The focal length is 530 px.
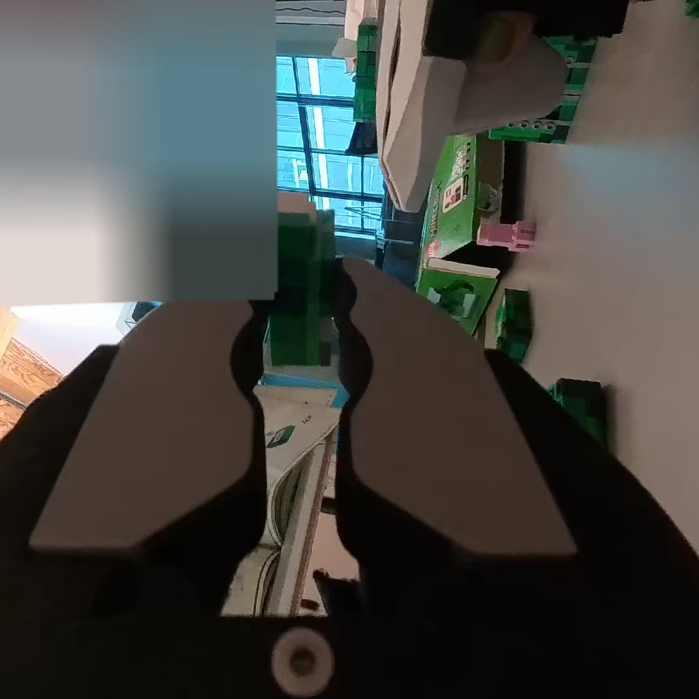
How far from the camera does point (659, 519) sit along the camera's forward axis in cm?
7.4

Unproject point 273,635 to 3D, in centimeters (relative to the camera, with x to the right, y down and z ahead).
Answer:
(-0.8, 2.7, 5.4)

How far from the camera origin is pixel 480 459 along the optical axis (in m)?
0.078

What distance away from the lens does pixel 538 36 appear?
0.172 metres

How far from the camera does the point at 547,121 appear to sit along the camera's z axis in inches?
13.68

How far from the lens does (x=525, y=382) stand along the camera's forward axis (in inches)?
3.64

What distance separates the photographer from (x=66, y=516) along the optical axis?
6.5cm

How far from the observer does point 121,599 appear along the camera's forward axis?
0.062m

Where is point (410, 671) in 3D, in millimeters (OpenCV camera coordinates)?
(5, 29, 53)

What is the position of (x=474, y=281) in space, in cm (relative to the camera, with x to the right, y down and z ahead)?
(12.0, -7.3, 53.5)

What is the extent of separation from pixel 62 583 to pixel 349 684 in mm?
33

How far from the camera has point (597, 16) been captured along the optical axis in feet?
0.534

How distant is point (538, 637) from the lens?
6.0 cm
